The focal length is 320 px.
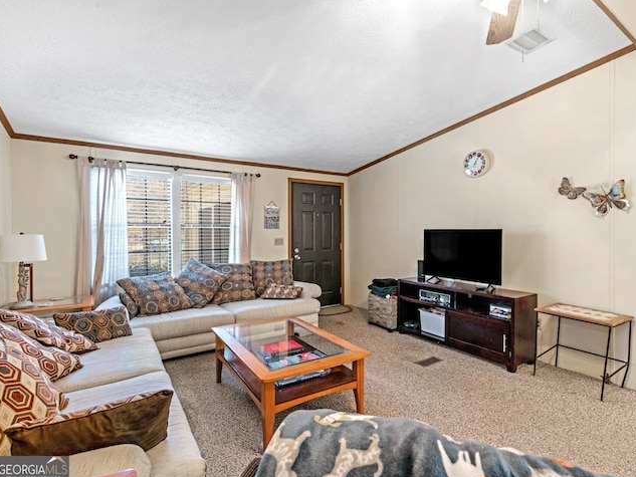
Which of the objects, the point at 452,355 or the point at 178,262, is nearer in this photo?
the point at 452,355

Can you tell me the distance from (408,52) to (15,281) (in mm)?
4495

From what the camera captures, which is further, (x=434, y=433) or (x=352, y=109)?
(x=352, y=109)

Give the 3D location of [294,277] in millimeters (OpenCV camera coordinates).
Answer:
(-382, 649, 5210)

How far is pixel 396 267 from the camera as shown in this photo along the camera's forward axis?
473 cm

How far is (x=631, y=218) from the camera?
261cm

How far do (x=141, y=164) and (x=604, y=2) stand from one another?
4.50 meters

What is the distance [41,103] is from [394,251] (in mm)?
4324

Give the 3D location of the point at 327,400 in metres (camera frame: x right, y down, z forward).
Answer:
(0.07, 1.24, 2.42)

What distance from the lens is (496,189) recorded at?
11.5 feet

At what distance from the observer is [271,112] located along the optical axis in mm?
3281

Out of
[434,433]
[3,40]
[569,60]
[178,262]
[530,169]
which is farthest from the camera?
[178,262]

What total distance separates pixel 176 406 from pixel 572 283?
341cm

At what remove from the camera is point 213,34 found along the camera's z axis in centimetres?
209

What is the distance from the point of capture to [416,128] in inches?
154

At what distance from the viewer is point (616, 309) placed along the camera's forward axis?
106 inches

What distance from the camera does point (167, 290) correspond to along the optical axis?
3515 millimetres

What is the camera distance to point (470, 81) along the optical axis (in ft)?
9.79

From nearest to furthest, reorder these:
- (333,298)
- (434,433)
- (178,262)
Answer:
(434,433)
(178,262)
(333,298)

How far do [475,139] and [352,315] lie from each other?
2963 millimetres

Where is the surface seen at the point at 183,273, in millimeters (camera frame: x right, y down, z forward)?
(-1659, 435, 3890)

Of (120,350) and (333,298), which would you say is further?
(333,298)

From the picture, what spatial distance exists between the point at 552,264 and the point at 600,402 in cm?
121
